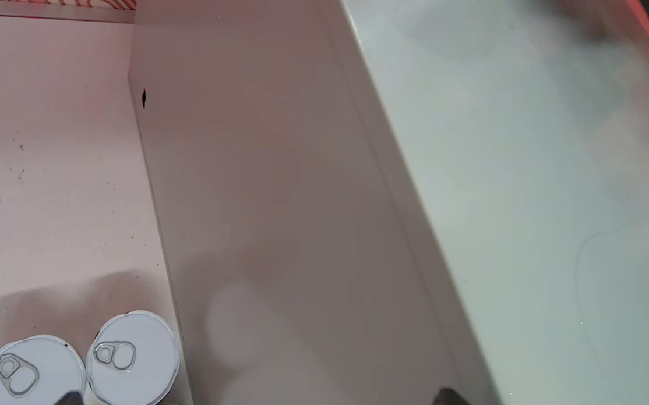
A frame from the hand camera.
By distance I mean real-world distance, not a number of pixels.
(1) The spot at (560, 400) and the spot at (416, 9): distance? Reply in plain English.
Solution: The 3D distance between the spot at (560, 400) and the spot at (416, 9) comes to 4.7 inches.
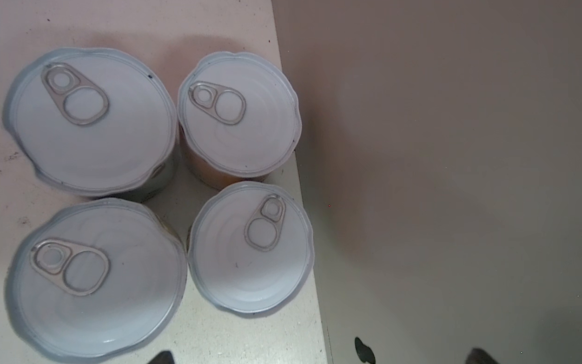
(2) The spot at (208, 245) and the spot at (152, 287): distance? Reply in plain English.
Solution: The 3D distance between the spot at (208, 245) and the spot at (152, 287) comes to 1.3 inches.
